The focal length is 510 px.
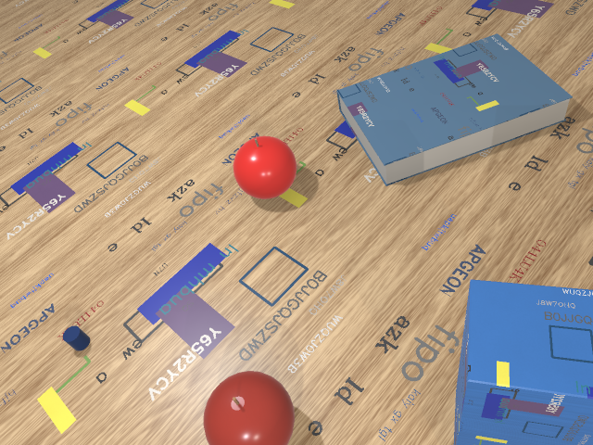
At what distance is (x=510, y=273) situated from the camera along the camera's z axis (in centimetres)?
49.4

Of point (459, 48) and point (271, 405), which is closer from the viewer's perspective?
point (271, 405)

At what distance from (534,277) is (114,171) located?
547mm

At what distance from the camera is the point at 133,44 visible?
3.062 ft

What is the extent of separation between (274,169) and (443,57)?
28.9 centimetres

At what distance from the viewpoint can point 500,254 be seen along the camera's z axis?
50.9 centimetres

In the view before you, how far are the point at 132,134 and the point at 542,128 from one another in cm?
55.9

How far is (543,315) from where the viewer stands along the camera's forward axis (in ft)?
0.91

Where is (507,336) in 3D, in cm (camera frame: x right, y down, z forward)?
(11.4, 6.2, 27.3)

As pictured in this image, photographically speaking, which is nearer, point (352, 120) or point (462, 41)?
point (352, 120)

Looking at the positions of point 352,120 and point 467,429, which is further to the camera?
point 352,120

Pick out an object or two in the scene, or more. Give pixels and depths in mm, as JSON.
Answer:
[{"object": "book", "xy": [449, 108], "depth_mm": 608}, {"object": "cylinder", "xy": [76, 338], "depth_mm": 519}]

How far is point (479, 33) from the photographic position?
74.9cm

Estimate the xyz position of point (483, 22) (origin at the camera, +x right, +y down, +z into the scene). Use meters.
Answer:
(0.282, -0.302, 0.765)

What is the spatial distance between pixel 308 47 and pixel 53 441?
0.64m

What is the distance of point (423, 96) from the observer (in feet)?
2.07

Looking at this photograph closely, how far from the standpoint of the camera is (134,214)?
648mm

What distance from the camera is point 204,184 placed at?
659mm
